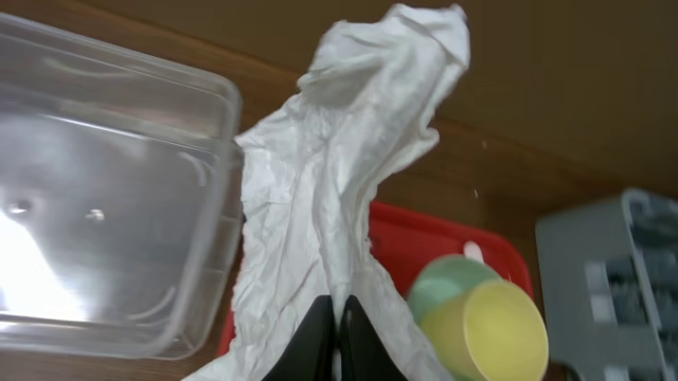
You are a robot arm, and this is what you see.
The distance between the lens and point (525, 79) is 38.3 centimetres.
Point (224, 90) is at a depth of 24.7 centimetres.
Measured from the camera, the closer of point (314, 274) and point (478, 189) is point (314, 274).
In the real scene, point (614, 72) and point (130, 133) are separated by 49.1 centimetres, point to point.
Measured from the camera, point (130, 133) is 31.1 centimetres away.
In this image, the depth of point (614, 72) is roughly 36.1 centimetres.
